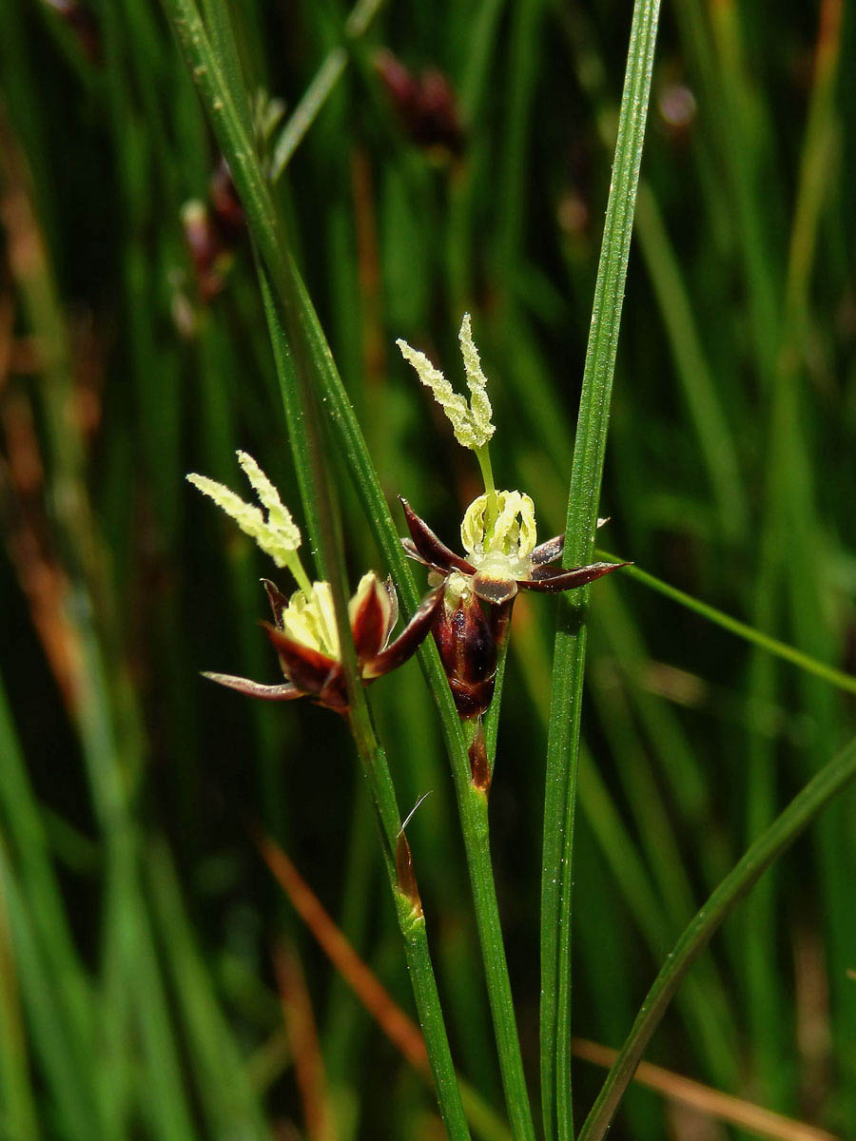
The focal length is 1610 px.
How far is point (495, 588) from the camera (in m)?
0.065
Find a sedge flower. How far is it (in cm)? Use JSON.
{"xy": [483, 547], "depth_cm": 6.6}
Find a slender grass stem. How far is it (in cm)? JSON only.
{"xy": [372, 503], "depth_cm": 6.2}
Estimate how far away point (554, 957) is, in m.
0.064
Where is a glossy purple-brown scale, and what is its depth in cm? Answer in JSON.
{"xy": [467, 655], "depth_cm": 6.3}
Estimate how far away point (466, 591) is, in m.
0.065
